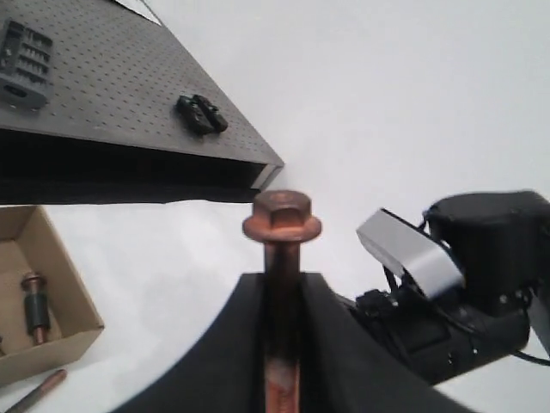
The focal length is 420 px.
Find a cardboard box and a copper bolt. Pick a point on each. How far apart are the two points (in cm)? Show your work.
Cardboard box: pixel (31, 247), depth ≈ 42.2 cm
Copper bolt: pixel (281, 223), depth ≈ 10.3 cm
Offset across the image ≈ 24.7 cm
Depth offset = 42.2 − 10.3 = 31.9 cm
Total distance = √(offset across the image² + depth offset²) = √(24.7² + 31.9²) = 40.3 cm
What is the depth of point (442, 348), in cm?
28.2
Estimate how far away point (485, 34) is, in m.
0.730
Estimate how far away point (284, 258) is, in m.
0.105
